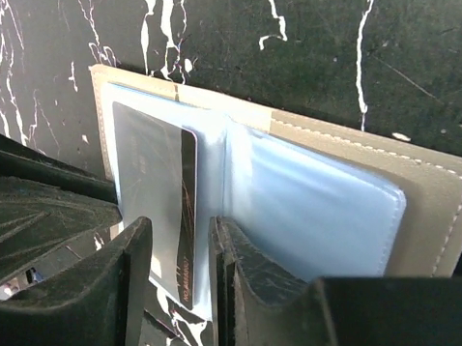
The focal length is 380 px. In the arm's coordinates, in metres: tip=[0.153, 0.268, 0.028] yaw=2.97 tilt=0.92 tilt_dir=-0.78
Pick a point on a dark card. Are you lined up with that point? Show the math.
Dark card: at (156, 150)
Where the gripper would land if it went straight down: (189, 219)
Error right in the image ~ -0.020 m
Error up in the image ~ 0.024 m
Image right, in the arm's axes = (cos(yaw), sin(yaw)) = (cos(2.97), sin(2.97)) = (-0.985, 0.171)
Image up, in the arm's axes = (-sin(yaw), cos(yaw)) = (-0.171, -0.985)
Move = error right * image right + error up * image up = -0.020 * (-0.985, 0.171) + 0.024 * (-0.171, -0.985) = (0.016, -0.027) m
Goal = tip + move = (0.153, 0.268) + (0.016, -0.027) = (0.169, 0.241) m
Distance to move = sqrt(0.016**2 + (-0.027)**2) = 0.031 m
Lined up (within 0.02 m)? 0.031 >= 0.02, so no
